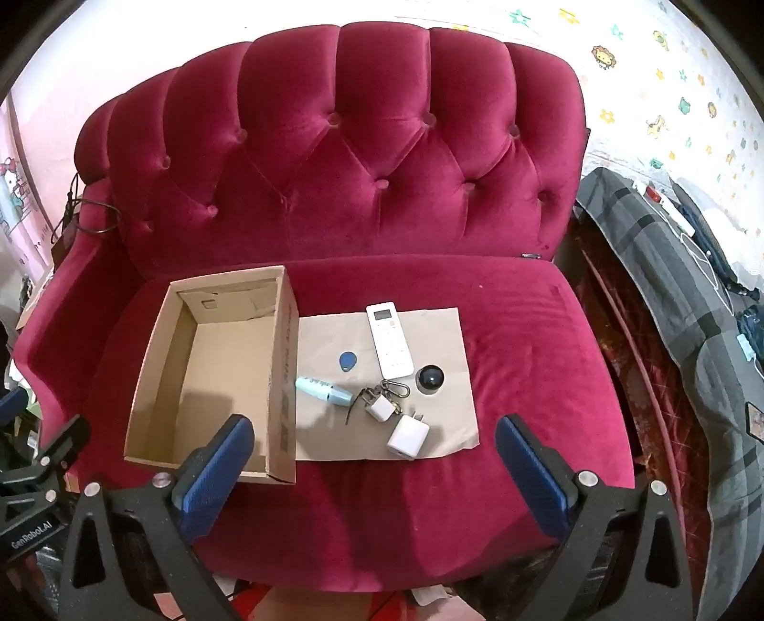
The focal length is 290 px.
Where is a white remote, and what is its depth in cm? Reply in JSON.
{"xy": [394, 354], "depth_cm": 43.3}
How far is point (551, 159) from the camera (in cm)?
44.5
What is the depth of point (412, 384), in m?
0.429
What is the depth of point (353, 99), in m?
0.403
